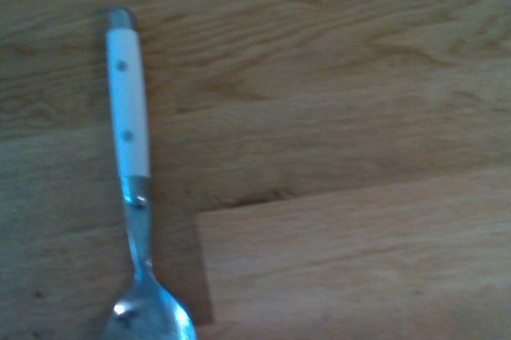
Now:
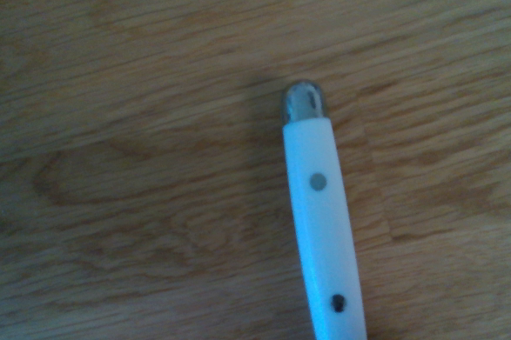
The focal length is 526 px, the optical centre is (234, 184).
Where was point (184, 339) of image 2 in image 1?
[47, 163]
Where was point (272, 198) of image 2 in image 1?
[106, 83]
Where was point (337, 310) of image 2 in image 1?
[128, 140]
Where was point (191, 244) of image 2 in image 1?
[56, 108]
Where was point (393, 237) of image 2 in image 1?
[177, 110]
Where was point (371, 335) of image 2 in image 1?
[157, 165]
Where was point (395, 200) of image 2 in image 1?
[180, 87]
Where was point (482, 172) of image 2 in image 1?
[234, 72]
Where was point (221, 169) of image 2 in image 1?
[77, 64]
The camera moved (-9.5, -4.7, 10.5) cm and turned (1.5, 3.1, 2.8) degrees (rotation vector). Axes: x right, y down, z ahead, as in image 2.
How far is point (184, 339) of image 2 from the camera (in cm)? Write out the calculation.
Same point in image 1: (47, 163)
Lens distortion: small
Corrected for the turn = (47, 163) rotated by (-1.5, -3.1, -2.8) degrees = (14, 187)
Shift in x = 14 - 184 = -170 px
Pixels from centre = 14 - 234 = -220 px
Depth = (focal length * move right - pixels from centre * move ahead) / shift = (526 * (-9.5) - (-220) * 10.5) / (-170) = (-4997 - (-2310)) / (-170) = -2687 / (-170) = 15.8 cm
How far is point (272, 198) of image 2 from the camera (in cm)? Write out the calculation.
Same point in image 1: (106, 83)
Lens distortion: small
Corrected for the turn = (106, 83) rotated by (-1.5, -3.1, -2.8) degrees = (72, 103)
Shift in x = 72 - 272 = -200 px
Pixels from centre = 72 - 234 = -162 px
Depth = (focal length * move right - pixels from centre * move ahead) / shift = (526 * (-9.5) - (-162) * 10.5) / (-200) = (-4997 - (-1701)) / (-200) = -3296 / (-200) = 16.5 cm
